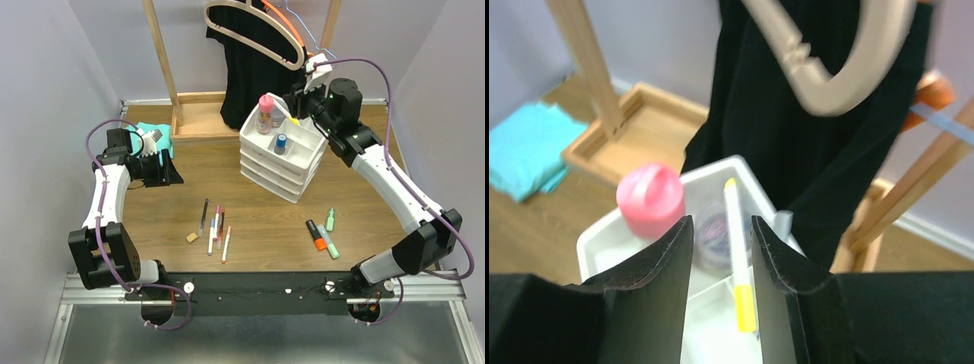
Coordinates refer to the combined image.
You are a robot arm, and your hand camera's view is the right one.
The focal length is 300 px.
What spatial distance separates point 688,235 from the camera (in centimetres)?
13.3

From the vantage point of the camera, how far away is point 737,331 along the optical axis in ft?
0.84

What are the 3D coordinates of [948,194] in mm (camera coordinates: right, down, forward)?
(361, 18, 494)

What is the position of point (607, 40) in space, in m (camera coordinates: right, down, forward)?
(-0.282, -0.318, 0.655)

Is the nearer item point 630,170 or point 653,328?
point 653,328

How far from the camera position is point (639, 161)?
59.8cm

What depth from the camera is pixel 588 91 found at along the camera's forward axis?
0.52m

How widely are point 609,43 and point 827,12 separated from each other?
63.1cm

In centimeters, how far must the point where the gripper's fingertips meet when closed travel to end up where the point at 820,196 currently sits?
9.5

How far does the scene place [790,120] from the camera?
0.25m

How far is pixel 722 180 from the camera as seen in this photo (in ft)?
0.95

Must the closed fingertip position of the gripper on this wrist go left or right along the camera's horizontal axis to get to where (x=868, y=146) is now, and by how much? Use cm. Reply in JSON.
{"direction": "right", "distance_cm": 8.4}

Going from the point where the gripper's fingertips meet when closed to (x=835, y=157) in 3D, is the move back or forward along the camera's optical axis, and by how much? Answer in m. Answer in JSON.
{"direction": "forward", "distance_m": 0.045}

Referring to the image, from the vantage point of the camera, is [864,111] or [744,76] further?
[744,76]

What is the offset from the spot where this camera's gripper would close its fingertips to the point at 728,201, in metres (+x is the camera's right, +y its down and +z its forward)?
(0.001, -0.005, 0.103)

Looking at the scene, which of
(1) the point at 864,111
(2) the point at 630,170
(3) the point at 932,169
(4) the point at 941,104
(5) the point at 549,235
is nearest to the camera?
(1) the point at 864,111

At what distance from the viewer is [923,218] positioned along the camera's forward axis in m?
0.56

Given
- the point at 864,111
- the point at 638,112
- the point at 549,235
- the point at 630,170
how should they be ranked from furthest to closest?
the point at 638,112 → the point at 630,170 → the point at 549,235 → the point at 864,111

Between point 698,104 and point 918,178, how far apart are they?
1.530ft

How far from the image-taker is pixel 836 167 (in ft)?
0.61

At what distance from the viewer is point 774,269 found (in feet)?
0.27

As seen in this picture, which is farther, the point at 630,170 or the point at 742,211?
the point at 630,170

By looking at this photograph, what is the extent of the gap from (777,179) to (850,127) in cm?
12.9

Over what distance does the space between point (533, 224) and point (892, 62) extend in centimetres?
58.6

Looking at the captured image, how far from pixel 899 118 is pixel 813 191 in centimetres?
7.3

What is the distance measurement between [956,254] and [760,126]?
0.48m

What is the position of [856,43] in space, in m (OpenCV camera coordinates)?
(0.049, -0.055, 0.117)
